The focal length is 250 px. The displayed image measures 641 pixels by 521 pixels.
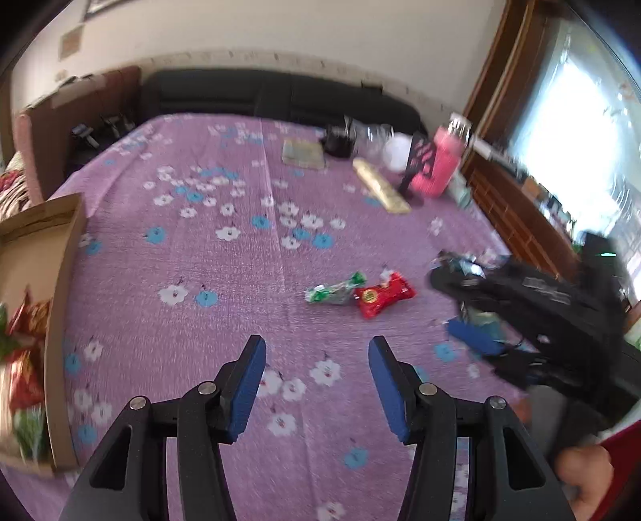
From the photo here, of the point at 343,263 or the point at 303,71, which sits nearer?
the point at 343,263

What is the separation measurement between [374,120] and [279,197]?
1282 millimetres

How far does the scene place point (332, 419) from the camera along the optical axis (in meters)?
0.16

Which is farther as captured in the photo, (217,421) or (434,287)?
(434,287)

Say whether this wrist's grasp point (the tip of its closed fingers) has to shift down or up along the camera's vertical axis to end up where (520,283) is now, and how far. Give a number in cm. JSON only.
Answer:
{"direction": "up", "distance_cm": 3.1}

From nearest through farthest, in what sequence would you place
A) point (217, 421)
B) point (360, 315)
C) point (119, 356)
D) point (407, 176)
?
point (217, 421)
point (119, 356)
point (360, 315)
point (407, 176)

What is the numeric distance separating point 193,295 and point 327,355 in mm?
129

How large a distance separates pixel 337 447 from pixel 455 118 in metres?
0.54

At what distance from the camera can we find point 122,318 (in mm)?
163

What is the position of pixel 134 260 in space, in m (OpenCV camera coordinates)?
(-0.187, -0.017, 0.202)

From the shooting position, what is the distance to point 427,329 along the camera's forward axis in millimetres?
240

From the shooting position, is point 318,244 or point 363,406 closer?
point 363,406

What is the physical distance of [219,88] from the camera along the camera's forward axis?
3.290 feet

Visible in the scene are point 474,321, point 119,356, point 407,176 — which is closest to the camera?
point 119,356

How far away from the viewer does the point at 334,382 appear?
0.18 metres

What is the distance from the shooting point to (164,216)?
0.25m

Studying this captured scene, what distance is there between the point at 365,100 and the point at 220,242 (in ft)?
4.60

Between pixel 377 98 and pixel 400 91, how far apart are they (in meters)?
0.27

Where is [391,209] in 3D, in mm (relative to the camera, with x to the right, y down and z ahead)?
(118, -106, 366)

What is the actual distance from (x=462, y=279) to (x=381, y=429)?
0.425 feet

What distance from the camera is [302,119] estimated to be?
1164mm

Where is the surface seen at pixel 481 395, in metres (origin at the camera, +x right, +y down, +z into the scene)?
(0.177, 0.128, 0.198)

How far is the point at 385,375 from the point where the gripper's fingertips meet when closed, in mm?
54

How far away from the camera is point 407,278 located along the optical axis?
0.28m

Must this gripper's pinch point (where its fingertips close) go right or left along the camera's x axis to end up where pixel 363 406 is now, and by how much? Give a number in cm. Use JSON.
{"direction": "right", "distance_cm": 3.7}

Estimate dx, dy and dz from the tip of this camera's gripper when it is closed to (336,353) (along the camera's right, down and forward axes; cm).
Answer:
(1.7, 3.1, 7.1)

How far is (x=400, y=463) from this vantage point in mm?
146
